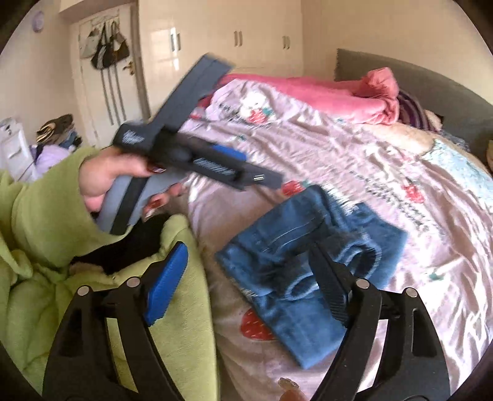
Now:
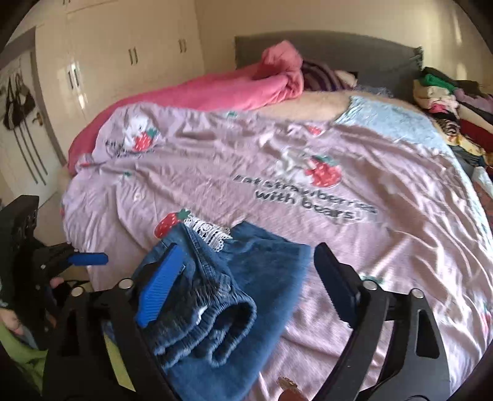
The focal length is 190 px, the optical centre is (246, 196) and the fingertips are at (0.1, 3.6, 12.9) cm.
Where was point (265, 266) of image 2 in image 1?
[379, 236]
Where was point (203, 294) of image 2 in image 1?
[351, 235]
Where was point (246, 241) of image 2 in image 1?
[366, 215]
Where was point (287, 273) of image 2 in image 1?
[392, 245]
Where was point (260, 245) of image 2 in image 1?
[377, 221]
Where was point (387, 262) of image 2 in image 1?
[446, 270]
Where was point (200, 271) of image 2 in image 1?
[336, 222]
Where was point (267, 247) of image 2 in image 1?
[381, 224]
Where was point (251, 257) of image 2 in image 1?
[370, 227]
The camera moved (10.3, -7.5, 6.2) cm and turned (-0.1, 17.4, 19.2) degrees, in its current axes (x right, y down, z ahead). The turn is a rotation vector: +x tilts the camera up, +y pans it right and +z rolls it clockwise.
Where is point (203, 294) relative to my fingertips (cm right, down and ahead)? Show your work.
In image 1: (351, 235)
Lens distortion: too large to triangulate
Estimated depth ≈ 14.7 cm
Right of the camera ≈ -3.7 cm
Down from the camera ≈ 8.4 cm
From the fingertips = (right, down, depth) - fingertips = (-3.7, 8.4, 14.7) - (0.1, 3.6, 12.9) = (-3.8, 4.8, 1.8) cm
Would the fingertips close on that exact spot? no
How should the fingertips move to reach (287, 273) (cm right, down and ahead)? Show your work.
In image 1: (392, 245)
Lens distortion: too large to triangulate
Estimated depth ≈ 18.9 cm
Right of the camera ≈ 4.4 cm
Down from the camera ≈ 8.2 cm
From the fingertips = (right, down, depth) - fingertips = (4.4, 8.2, 18.9) - (0.1, 3.6, 12.9) = (4.3, 4.6, 6.0) cm
Would the fingertips close on that exact spot? no
